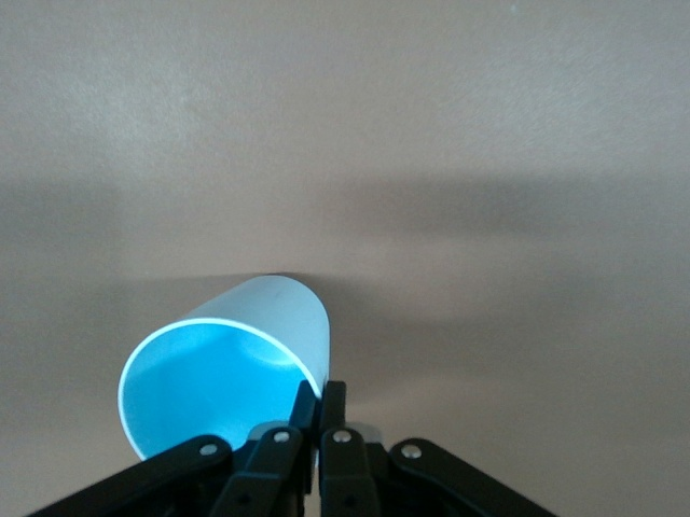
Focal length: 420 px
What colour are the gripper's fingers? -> The gripper's fingers are black.
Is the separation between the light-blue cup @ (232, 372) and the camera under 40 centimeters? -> Yes.
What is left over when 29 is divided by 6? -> The remainder is 5.
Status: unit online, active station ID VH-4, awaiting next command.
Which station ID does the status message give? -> The active station ID is VH-4.
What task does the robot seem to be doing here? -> Handling or picking up a cup
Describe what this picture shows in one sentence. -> A light-blue cup lies on its side on a plain greyish surface, with black gripper fingers right in front of it.
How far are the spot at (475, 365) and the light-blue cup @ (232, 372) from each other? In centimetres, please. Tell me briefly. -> Close to 13.9 centimeters.
